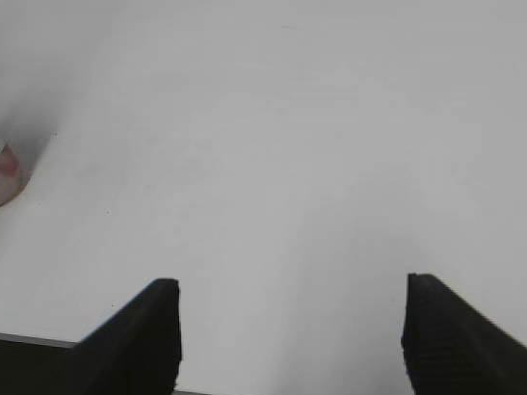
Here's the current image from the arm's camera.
<question>Under 9 inches from my fingertips to the bottle?</question>
<answer>No</answer>
